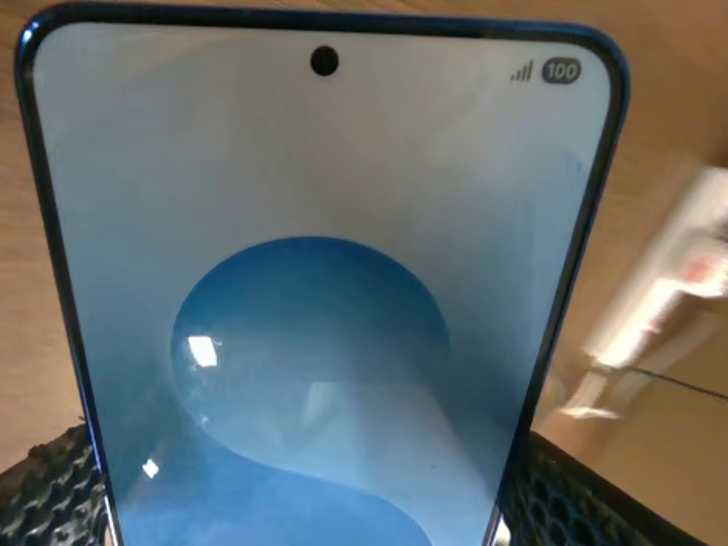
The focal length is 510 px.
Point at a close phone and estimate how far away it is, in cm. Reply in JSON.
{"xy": [321, 172], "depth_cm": 7.0}
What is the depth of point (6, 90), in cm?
12.2
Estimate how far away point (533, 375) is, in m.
0.082
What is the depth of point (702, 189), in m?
0.443
